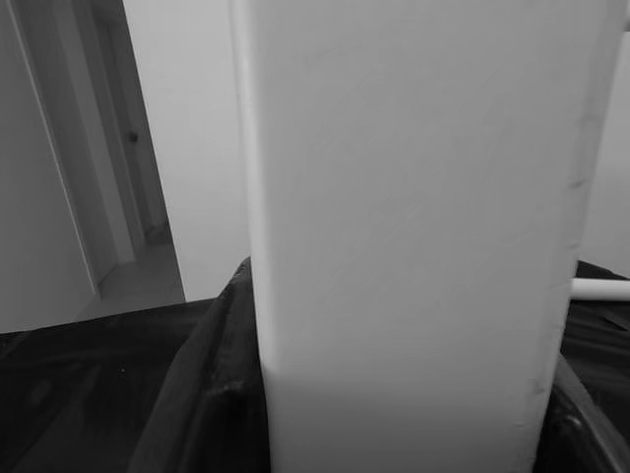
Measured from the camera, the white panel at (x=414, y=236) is 5 cm away.
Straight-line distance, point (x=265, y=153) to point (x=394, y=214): 2 cm.
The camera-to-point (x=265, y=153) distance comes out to 5 cm.
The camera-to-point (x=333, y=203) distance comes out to 5 cm.
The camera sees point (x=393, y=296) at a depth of 6 cm.
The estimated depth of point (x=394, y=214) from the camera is 5 cm.
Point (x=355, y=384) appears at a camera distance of 6 cm.
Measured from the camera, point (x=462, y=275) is 5 cm away.
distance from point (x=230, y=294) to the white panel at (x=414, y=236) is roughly 3 cm
